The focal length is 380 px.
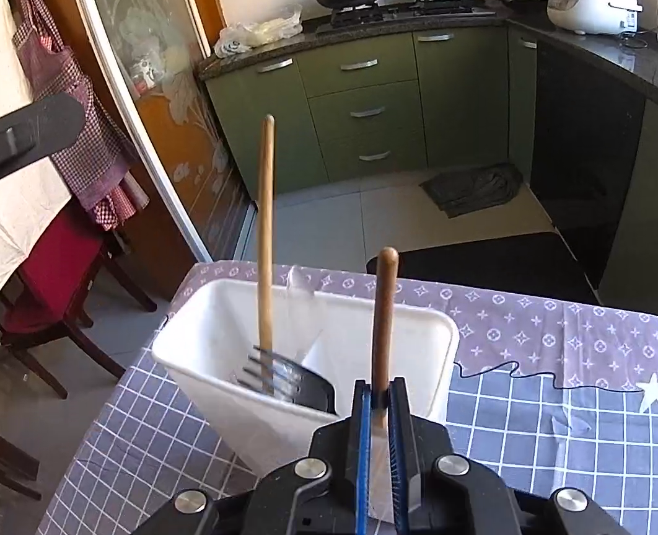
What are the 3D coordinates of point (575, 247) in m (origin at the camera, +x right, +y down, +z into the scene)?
(0.863, -0.090, 1.149)

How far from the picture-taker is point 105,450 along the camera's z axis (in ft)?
1.073

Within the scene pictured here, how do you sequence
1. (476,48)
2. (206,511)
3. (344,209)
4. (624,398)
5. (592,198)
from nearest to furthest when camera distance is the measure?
(206,511) < (624,398) < (592,198) < (476,48) < (344,209)

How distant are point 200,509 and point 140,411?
0.356 meters

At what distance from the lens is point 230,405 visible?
0.576 ft

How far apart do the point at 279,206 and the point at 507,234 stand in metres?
1.114

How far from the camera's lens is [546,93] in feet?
3.523

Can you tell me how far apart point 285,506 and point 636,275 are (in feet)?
3.527

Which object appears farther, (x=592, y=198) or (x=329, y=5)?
(x=329, y=5)

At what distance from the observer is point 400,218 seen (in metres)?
1.648

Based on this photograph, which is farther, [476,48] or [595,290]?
[476,48]

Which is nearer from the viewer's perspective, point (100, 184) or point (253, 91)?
point (100, 184)

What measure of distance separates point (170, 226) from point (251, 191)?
2.070 ft

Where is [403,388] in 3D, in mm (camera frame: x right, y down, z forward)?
(22, 36, 110)

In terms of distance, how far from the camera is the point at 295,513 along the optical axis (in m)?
0.064

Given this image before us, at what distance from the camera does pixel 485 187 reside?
1.644 metres

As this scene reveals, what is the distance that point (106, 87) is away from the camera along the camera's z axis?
904mm

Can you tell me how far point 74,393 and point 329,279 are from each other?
160.7 centimetres

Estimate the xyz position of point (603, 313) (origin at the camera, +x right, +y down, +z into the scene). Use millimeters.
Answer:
(261, 39, 295)

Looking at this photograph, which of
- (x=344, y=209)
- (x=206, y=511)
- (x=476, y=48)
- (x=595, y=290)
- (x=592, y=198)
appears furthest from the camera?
(x=344, y=209)

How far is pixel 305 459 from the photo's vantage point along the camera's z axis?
0.081 meters

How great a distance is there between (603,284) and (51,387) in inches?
92.55

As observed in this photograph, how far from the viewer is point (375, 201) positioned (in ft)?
5.828
